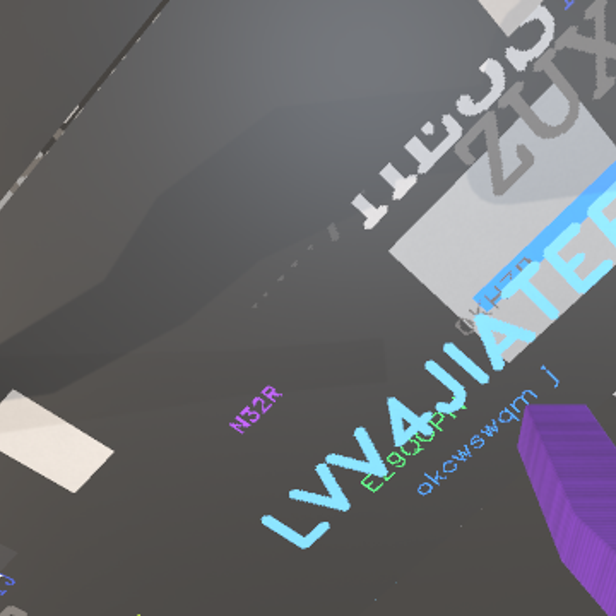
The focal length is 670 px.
Prompt: Is the spot at (x=358, y=31) left or right of the robot hand?
Response: right

Prompt: Is the spot at (x=522, y=348) left or right of the robot hand?
Response: right

Prompt: Is the spot at (x=601, y=170) left or right of the robot hand?
Response: right

Prompt: Forward gap along the tool axis between gripper tips and the box @ (x=302, y=300)? (Unit: centimetres)
Response: approx. 2 centimetres

